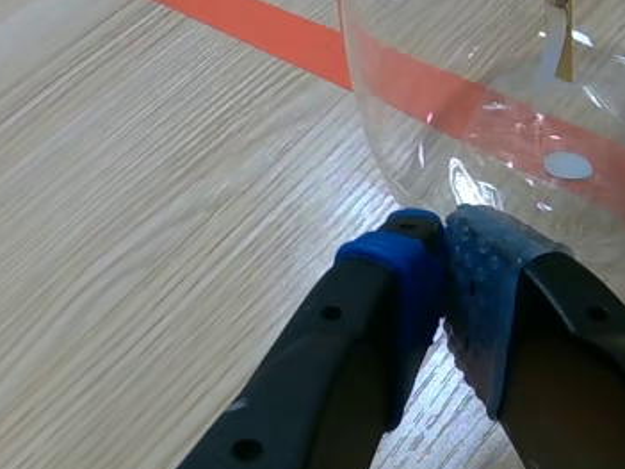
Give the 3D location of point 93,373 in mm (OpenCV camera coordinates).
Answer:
(-54, 34, 181)

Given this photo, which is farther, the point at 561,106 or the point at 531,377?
the point at 561,106

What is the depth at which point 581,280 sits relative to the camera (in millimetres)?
92

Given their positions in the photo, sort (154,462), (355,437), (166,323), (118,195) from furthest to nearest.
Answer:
(118,195) → (166,323) → (154,462) → (355,437)

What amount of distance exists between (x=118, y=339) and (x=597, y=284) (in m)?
0.13

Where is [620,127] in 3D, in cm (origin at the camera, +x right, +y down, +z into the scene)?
(8.1, -2.8, 17.6)

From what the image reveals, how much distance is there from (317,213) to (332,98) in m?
0.04

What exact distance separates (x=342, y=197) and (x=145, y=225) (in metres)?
0.06

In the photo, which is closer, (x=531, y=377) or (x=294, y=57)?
(x=531, y=377)

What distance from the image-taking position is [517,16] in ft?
0.70

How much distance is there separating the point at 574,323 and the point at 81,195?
0.17 metres

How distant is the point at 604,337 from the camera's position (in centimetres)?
8.0

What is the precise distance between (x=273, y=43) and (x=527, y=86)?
0.302 ft

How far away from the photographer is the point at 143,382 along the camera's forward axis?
17.5cm

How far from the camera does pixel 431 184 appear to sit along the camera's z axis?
183 mm

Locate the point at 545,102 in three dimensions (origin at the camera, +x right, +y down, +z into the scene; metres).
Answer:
(0.065, -0.037, 0.189)

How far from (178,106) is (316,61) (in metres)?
0.05

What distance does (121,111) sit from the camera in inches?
9.58

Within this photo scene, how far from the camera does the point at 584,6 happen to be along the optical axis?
8.19 inches

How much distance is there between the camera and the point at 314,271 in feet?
0.59

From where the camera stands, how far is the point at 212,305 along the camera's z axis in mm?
182

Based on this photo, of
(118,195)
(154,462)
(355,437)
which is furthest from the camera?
(118,195)

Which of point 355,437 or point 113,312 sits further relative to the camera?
point 113,312
